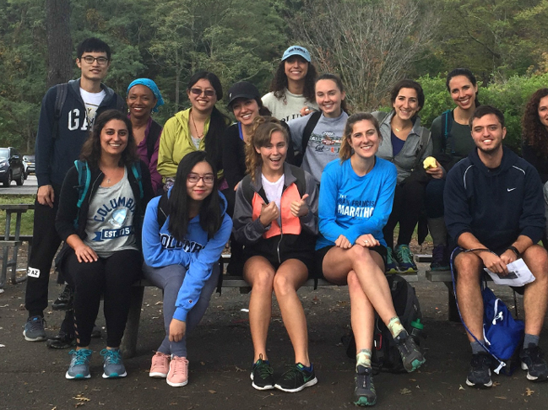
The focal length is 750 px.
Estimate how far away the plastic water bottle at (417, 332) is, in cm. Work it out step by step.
Edge pixels: (418, 317), (418, 346)
Actual size ~ 17.0 cm
Size in pixels = 346 - 317 = 29 px
Depth = focal length * actual size / size in pixels = 750 * 17.0 / 29 = 439.7 cm
